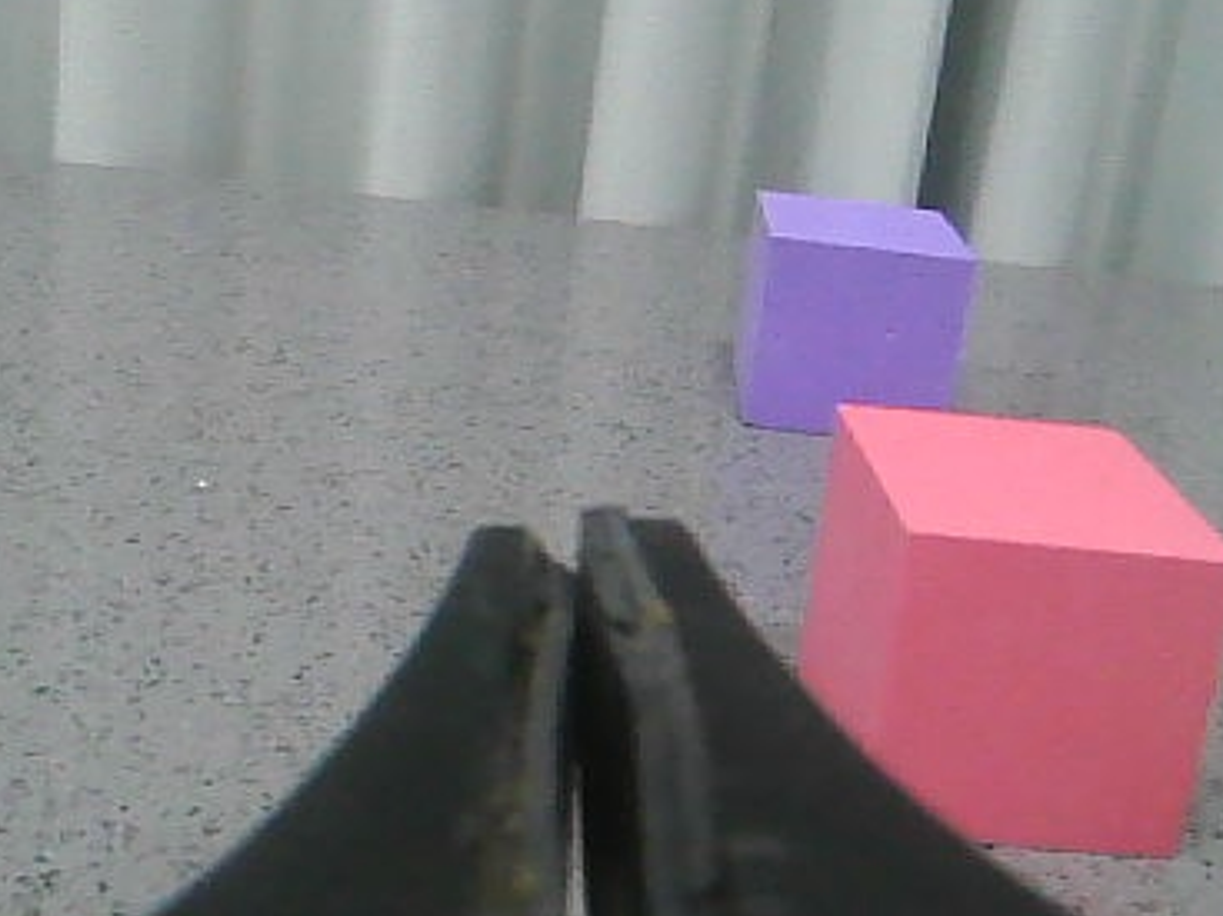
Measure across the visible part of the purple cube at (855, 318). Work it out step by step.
Real size: about 6.4 cm
Edge pixels: (745, 306), (964, 331)
Apparent size = sqrt((964 - 745)^2 + (331 - 306)^2) = 220 px
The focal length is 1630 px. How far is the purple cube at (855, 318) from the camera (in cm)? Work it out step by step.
Distance = focal length * real size / apparent size = 1630 * 6.4 / 220 = 47.4 cm
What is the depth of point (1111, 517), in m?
0.297
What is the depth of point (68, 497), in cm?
39.4
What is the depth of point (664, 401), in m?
0.506
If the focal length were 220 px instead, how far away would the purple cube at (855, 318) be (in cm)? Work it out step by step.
Distance = focal length * real size / apparent size = 220 * 6.4 / 220 = 6.4 cm
